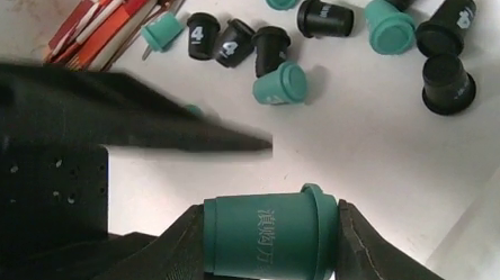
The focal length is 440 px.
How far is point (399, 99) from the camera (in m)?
0.344
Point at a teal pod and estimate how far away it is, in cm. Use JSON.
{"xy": [271, 235], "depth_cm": 13.8}
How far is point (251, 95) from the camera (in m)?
0.427
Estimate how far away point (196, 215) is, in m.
0.134
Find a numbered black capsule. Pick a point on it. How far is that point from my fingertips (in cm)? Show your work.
Where the fingertips would meet: at (254, 218), depth: about 14.9 cm
Numbered black capsule: at (204, 27), depth: about 46.3 cm
Ahead = object depth - fingertip depth = 46.3 - 14.9 = 31.4 cm
Right of the fingertips: about -6.4 cm
Down from the fingertips: about -16.1 cm
Total distance = sqrt(ahead^2 + right^2 + down^2) = sqrt(31.4^2 + (-6.4)^2 + (-16.1)^2) = 35.9 cm
